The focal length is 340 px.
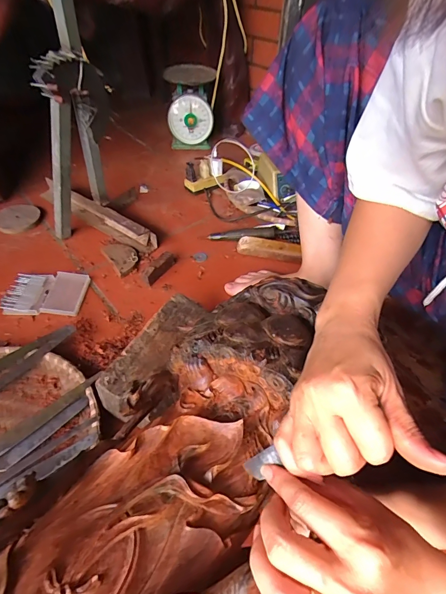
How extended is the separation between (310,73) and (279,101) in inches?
1.98

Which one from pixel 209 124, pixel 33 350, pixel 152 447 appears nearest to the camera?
pixel 152 447

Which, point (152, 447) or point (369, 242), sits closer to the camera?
point (152, 447)

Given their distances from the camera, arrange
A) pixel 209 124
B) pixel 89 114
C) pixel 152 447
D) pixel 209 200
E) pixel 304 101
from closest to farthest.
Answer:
pixel 152 447, pixel 304 101, pixel 89 114, pixel 209 200, pixel 209 124

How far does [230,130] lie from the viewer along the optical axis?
1.106 m

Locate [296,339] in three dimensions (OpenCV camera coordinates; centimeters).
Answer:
(6.9, 4.0, 32.4)

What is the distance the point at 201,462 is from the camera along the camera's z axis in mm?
272

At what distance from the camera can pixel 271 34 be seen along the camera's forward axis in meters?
1.022

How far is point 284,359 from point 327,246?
0.293m

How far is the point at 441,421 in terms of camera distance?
0.422 metres

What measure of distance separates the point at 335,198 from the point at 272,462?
14.84 inches

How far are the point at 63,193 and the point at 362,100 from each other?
585mm

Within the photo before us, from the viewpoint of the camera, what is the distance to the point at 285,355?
11.95 inches

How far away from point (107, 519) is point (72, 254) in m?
0.611

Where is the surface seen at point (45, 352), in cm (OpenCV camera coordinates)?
(-27.8, 8.7, 53.9)

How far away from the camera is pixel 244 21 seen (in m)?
0.934

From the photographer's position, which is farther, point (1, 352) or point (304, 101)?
point (1, 352)

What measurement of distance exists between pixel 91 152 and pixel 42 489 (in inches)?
25.48

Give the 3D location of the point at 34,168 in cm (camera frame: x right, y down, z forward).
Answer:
(-59.3, -40.7, 108.6)

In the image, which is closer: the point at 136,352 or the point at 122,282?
the point at 136,352

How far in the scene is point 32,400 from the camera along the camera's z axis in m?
0.501

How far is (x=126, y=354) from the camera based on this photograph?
473mm

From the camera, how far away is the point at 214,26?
0.885 m
